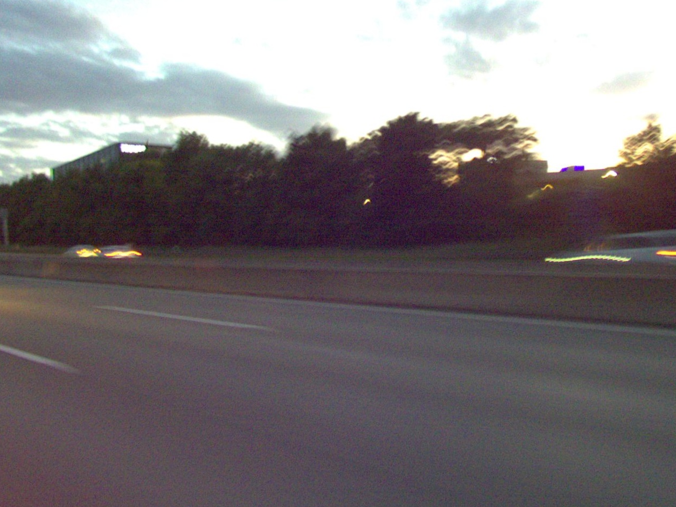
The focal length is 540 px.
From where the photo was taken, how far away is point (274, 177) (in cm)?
6266

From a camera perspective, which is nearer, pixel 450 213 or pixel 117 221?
pixel 450 213

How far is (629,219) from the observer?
35.4 metres

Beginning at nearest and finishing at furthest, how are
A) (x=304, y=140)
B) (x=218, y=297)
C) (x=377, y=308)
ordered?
(x=377, y=308) → (x=218, y=297) → (x=304, y=140)

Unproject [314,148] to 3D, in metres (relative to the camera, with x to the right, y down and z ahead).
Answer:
(-2.26, -9.92, 52.12)

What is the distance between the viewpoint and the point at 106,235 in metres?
79.6

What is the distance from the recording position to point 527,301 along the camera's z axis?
421 inches

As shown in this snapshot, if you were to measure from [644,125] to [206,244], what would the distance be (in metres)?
49.6

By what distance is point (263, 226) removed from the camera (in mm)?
59010

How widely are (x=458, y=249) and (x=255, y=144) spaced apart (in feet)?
110

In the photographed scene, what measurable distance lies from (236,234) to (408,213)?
21514mm

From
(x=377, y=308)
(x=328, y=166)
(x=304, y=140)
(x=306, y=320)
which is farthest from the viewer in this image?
(x=304, y=140)

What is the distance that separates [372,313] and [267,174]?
52.1 metres

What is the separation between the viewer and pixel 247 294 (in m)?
16.3

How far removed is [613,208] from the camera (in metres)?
36.6

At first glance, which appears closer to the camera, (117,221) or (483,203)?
(483,203)

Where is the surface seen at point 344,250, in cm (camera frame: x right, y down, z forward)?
(57, -30, 4833)

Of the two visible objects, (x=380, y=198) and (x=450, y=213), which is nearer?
(x=450, y=213)

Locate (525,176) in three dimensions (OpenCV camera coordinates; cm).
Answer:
(1391, -553, 3940)

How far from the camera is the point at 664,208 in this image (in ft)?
104

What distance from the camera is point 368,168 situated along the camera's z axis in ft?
149

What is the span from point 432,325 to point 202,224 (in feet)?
186

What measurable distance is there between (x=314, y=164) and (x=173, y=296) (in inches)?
1429
